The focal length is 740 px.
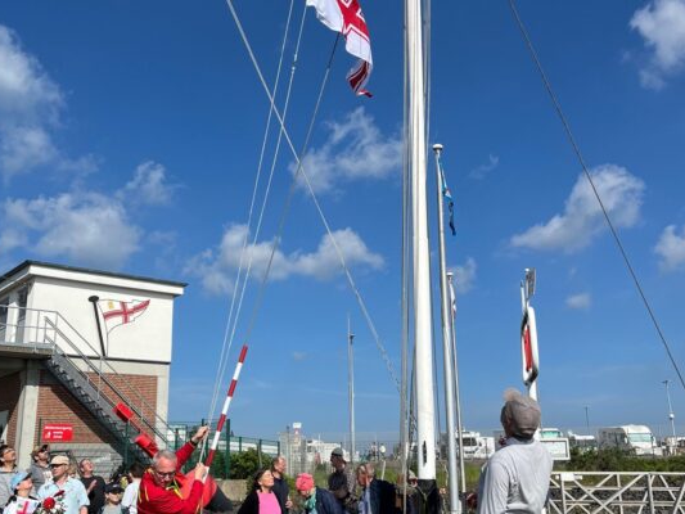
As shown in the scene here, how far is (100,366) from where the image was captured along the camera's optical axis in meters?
24.8

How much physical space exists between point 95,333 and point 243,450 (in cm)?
694

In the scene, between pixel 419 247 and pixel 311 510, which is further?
pixel 311 510

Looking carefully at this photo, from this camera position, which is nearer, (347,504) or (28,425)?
(347,504)

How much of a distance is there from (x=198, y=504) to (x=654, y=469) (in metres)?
24.2

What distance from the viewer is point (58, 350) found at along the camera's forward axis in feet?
74.6

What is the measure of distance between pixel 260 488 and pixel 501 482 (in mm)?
4238

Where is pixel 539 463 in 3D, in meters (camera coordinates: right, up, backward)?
(0.94, -0.99, -3.53)

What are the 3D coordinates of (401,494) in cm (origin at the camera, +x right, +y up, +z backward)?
(49, -196, -609)

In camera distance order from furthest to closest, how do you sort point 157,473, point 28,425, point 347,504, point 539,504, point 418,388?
point 28,425, point 347,504, point 418,388, point 157,473, point 539,504

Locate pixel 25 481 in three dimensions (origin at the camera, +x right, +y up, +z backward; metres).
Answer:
(-3.47, -2.45, -7.99)

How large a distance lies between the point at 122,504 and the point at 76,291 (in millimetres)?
14669

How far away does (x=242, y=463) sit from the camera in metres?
22.1

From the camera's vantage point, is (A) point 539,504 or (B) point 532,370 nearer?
(A) point 539,504

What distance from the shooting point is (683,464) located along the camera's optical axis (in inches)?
1043

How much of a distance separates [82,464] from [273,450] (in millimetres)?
12909

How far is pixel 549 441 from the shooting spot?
19.9 m

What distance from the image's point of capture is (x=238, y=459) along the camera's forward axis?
22107 millimetres

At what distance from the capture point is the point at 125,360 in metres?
25.8

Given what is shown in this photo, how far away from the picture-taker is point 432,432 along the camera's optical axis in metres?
6.09

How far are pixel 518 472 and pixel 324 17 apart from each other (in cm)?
600

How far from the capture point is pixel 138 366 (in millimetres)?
25899

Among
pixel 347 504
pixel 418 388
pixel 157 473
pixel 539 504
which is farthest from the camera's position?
pixel 347 504
